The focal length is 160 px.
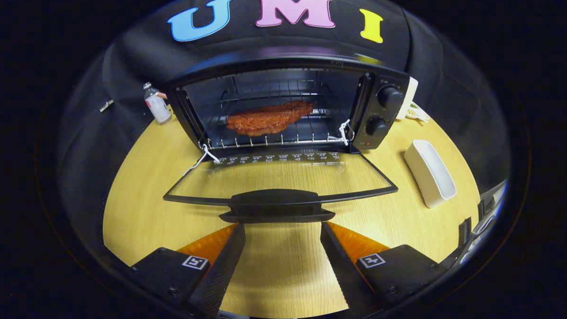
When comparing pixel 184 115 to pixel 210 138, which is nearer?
pixel 184 115

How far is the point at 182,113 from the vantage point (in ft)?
0.601

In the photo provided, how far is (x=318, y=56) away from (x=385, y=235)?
27.9 centimetres

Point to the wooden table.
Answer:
(139, 199)

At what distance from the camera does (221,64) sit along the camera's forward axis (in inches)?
5.20

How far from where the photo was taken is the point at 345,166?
0.840 feet

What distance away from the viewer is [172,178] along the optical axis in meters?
0.258

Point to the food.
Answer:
[269,118]

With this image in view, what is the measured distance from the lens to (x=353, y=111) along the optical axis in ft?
0.645

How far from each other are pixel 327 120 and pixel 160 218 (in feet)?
1.299

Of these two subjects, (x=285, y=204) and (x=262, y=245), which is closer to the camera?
(x=285, y=204)

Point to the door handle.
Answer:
(276, 205)

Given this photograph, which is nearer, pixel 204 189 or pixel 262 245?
pixel 262 245

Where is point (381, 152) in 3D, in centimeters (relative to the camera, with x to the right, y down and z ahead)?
(19.9, -1.7, 27.3)

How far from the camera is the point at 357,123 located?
208mm

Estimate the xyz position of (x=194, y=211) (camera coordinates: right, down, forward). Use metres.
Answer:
(-0.146, 0.097, 0.210)

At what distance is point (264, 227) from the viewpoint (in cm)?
19.5

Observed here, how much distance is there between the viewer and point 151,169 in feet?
0.911

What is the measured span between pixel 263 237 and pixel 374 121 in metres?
0.246

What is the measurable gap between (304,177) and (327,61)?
0.636ft
